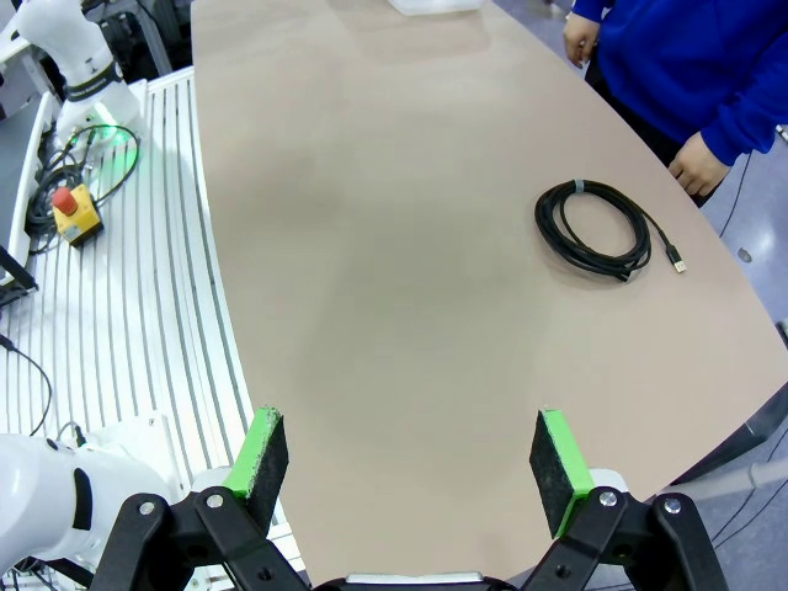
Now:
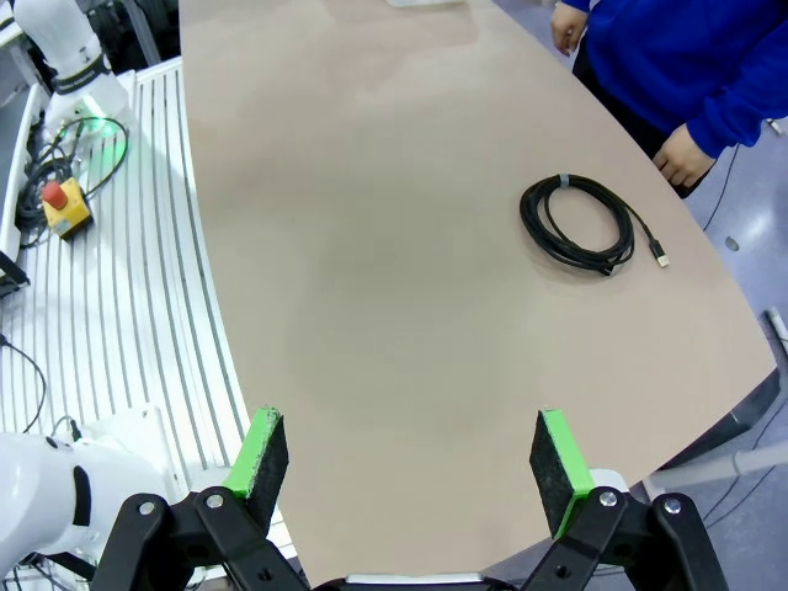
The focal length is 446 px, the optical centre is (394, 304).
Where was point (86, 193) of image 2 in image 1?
[97, 200]
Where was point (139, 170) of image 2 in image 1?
[150, 178]
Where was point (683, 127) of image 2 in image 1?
[698, 135]
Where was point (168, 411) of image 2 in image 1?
[175, 420]
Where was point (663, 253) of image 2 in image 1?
[679, 258]
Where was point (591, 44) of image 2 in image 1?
[603, 54]
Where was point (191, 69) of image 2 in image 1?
[203, 81]
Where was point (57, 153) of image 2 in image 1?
[68, 160]
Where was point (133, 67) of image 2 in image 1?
[145, 76]
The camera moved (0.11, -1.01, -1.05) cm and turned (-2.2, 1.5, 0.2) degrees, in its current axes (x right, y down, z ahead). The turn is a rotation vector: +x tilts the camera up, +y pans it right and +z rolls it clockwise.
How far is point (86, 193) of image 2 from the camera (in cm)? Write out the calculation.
In image 1: (97, 200)
Lens distortion: too large to triangulate
Depth ~ 68.3 cm
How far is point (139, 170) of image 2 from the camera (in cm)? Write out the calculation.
In image 1: (150, 178)
Lens distortion: too large to triangulate
Depth ~ 71.0 cm
